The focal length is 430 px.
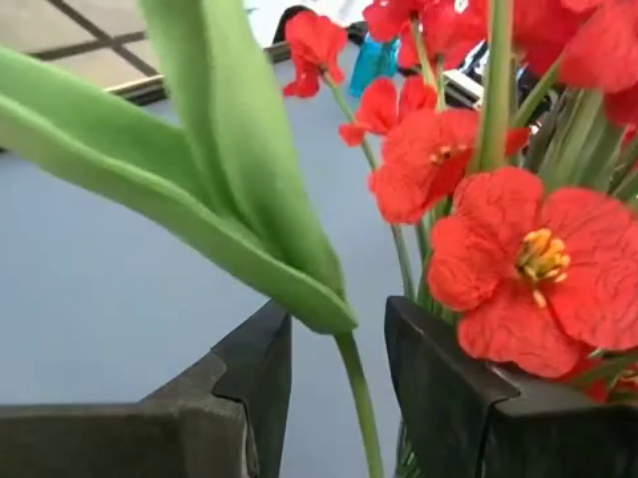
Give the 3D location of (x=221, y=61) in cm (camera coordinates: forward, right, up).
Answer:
(7.1, -1.6, 2.9)

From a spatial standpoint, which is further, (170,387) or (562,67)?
(562,67)

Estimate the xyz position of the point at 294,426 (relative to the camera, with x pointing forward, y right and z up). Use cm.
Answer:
(33.4, -2.0, -14.7)

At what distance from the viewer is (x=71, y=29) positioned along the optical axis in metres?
1.896

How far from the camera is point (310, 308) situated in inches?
3.50

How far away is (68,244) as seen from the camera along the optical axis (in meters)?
0.359

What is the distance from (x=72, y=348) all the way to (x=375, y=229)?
1.128 feet

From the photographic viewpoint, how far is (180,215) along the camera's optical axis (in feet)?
0.243

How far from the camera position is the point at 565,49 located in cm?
9.2

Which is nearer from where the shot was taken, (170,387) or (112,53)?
(170,387)

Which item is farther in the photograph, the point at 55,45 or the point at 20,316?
the point at 55,45

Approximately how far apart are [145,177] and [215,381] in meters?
0.035

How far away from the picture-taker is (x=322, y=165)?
1.859 feet

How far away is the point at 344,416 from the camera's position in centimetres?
35.5

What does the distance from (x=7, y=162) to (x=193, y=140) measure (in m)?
0.415

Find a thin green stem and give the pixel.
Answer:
(360, 397)

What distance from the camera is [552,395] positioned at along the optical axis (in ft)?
0.201

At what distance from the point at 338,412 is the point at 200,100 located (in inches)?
12.96
